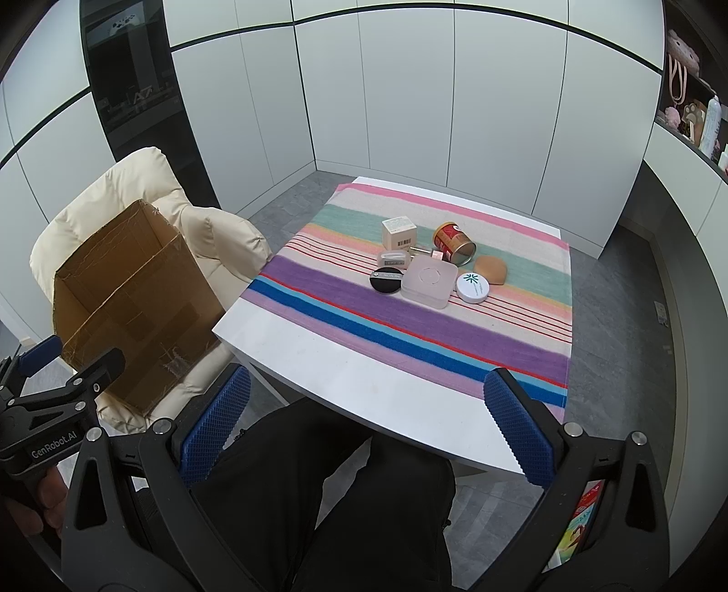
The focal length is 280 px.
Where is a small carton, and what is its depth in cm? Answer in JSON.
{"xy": [398, 231], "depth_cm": 48.2}
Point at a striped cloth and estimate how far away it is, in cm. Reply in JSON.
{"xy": [314, 284], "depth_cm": 48.1}
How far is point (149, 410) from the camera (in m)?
0.362
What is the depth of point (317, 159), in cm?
171.3
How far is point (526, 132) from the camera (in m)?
0.929
